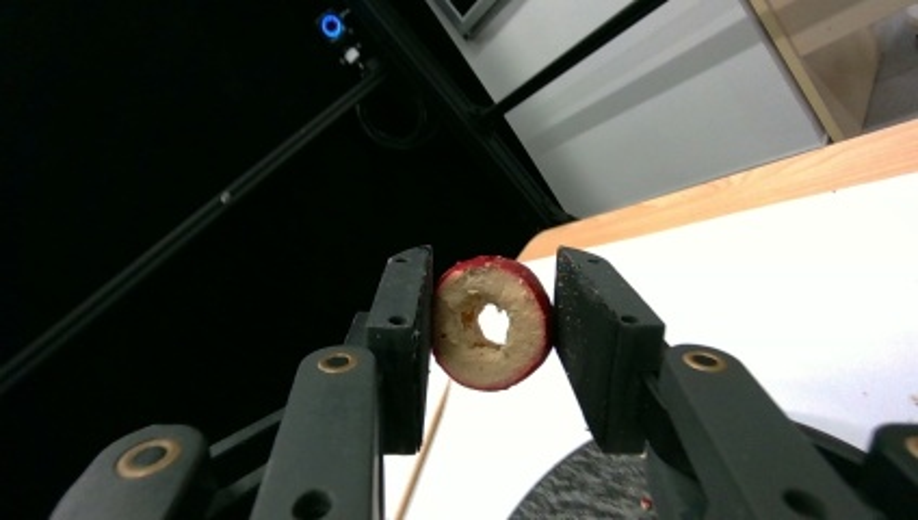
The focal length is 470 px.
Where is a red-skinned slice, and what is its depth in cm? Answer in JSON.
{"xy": [486, 365], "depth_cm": 10.9}
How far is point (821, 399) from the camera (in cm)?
21.7
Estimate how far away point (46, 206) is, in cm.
102.5
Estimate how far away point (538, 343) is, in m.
0.106
